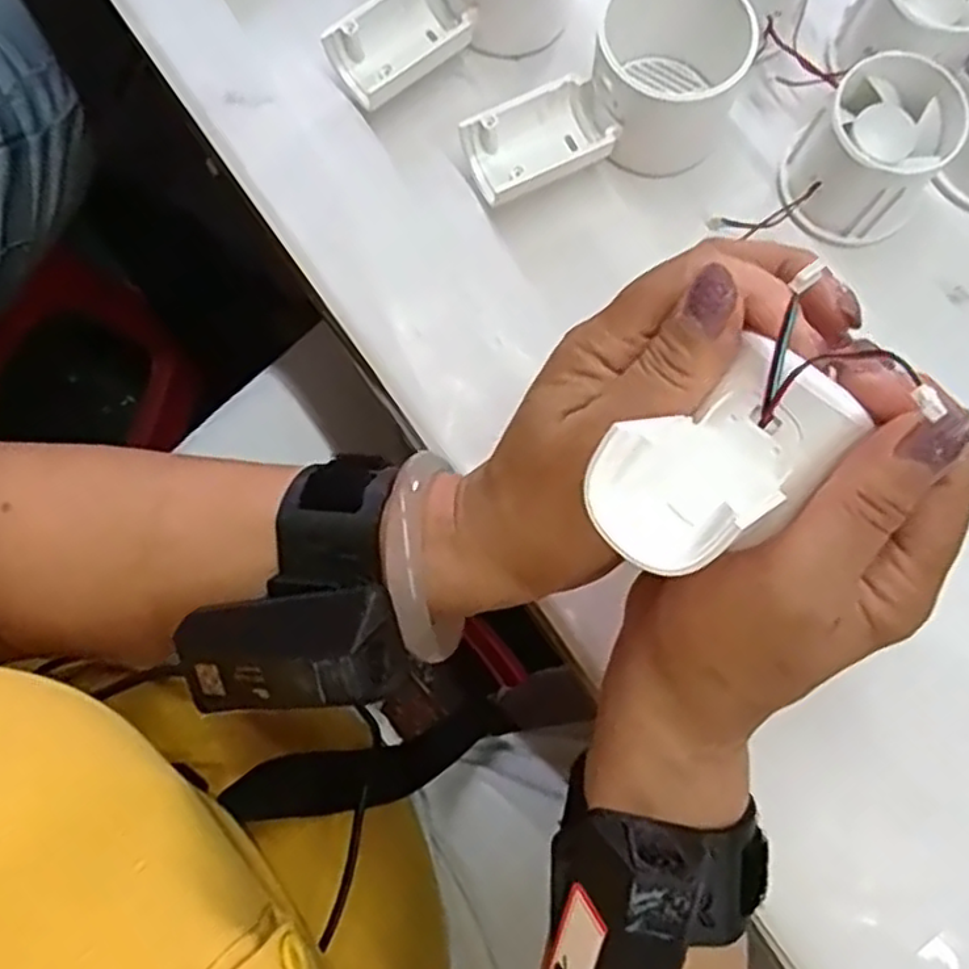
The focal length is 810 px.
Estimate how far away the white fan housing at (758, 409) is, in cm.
19.9
